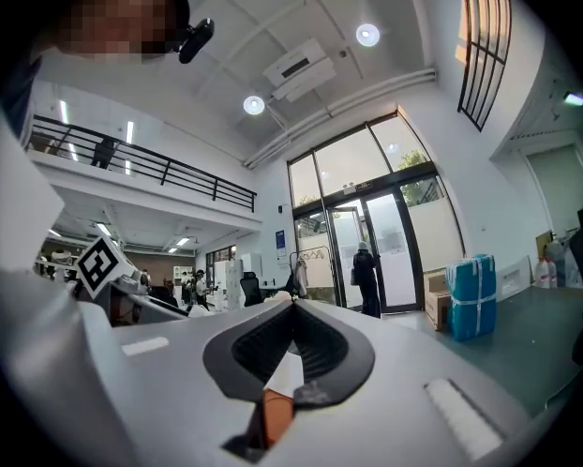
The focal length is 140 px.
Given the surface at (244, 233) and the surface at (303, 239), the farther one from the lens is the surface at (244, 233).
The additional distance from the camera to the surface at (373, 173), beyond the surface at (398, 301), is 0.55 metres.
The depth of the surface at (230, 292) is 4.04 metres.
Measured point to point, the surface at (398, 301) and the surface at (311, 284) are 1.85 metres apart.
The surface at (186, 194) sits 2.67 metres from the camera.
